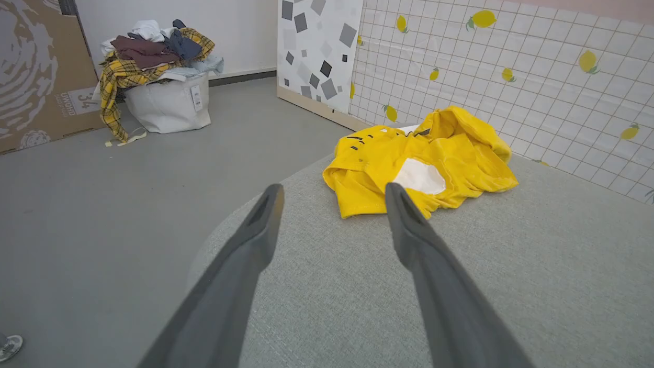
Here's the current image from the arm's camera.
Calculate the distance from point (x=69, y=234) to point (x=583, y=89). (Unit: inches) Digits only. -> 60.3
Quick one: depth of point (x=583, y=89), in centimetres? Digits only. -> 70.1
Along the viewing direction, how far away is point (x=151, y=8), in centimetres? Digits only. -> 120.0
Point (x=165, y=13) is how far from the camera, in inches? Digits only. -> 49.5
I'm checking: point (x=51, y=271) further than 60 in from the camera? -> no
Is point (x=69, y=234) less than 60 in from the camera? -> yes
